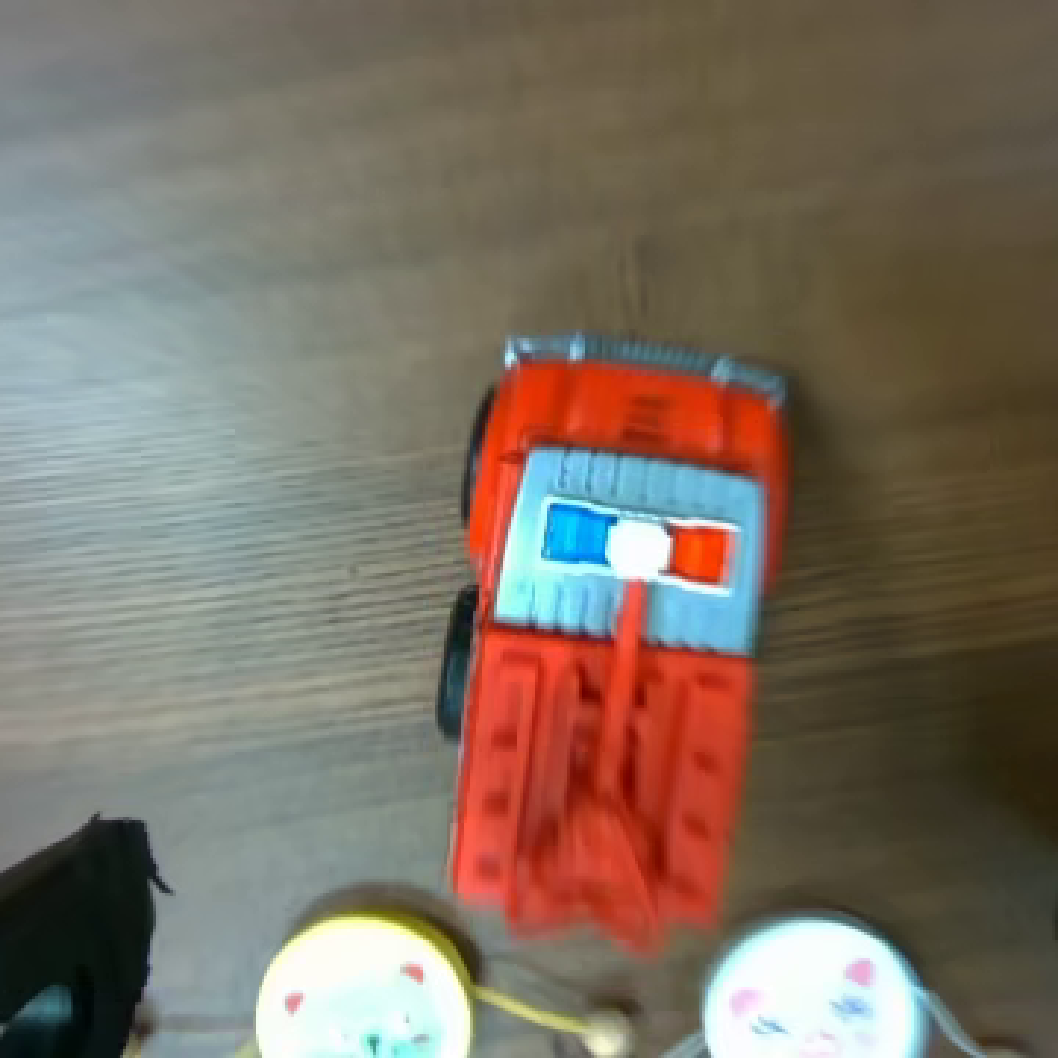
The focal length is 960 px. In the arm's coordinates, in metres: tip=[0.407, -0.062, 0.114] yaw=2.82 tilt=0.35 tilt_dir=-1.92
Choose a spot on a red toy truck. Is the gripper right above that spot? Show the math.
Red toy truck: pixel (627, 451)
Going straight down, the gripper lands at: (602, 712)
Error right in the image: about 0.004 m
Error up in the image: about 0.040 m
Image right, in the arm's axes = (cos(yaw), sin(yaw)) = (cos(2.82), sin(2.82)) = (-0.949, 0.316)
Image up, in the arm's axes = (-sin(yaw), cos(yaw)) = (-0.316, -0.949)
Move = error right * image right + error up * image up = 0.004 * (-0.949, 0.316) + 0.040 * (-0.316, -0.949) = (-0.016, -0.037) m
Target = tip + move = (0.407, -0.062) + (-0.016, -0.037) = (0.391, -0.099) m
Distance to move = sqrt((-0.016)^2 + (-0.037)^2) = 0.040 m
Lined up (within 0.02 m)? 0.040 >= 0.02, so no
